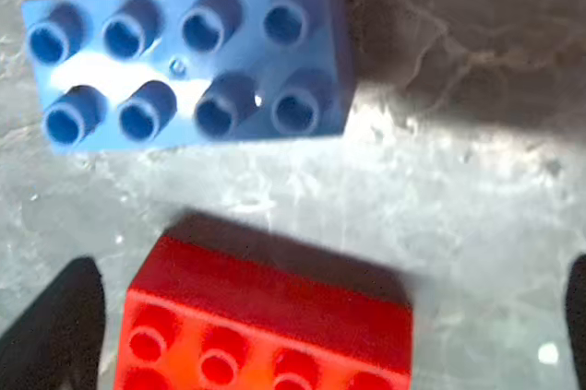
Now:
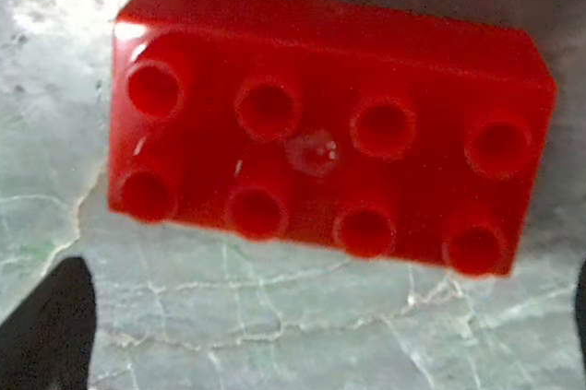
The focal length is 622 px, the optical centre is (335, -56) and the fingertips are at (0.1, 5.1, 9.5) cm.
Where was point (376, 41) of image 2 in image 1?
[293, 331]
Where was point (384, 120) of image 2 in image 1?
[290, 389]
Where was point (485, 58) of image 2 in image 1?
[365, 350]
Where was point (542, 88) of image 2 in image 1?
[399, 379]
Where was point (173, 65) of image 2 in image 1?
[158, 331]
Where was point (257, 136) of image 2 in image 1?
[209, 387]
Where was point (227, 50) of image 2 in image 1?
[194, 326]
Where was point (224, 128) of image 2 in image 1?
[189, 378]
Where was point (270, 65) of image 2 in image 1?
[221, 342]
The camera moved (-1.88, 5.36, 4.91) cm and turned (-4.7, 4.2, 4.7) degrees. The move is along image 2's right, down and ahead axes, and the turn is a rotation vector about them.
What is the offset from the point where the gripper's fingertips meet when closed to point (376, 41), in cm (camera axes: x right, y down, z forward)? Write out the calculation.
Same point in image 1: (293, 331)
Lens distortion: small, but non-square pixels can throw off triangulation
Depth ~ 9.2 cm
Right of the camera = (x - centre x) * depth / focal length = (376 - 335) * 9.2 / 622 = 0.6 cm
Down from the camera = (y - centre y) * depth / focal length = (41 - (-56)) * 9.2 / 622 = 1.4 cm
From the fingertips = (right, down, depth) - fingertips = (0.6, 1.4, 9.2) - (0.1, 5.1, 9.5) = (0.5, -3.7, -0.3) cm
Between the fingers? no
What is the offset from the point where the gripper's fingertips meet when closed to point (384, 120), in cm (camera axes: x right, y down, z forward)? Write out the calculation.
Same point in image 1: (290, 389)
Lens distortion: small, but non-square pixels can throw off triangulation
Depth ~ 9.0 cm
Right of the camera ~ 0.7 cm
Down from the camera ~ 2.4 cm
From the fingertips = (right, down, depth) - fingertips = (0.7, 2.4, 9.0) - (0.1, 5.1, 9.5) = (0.6, -2.7, -0.5) cm
Between the fingers? no
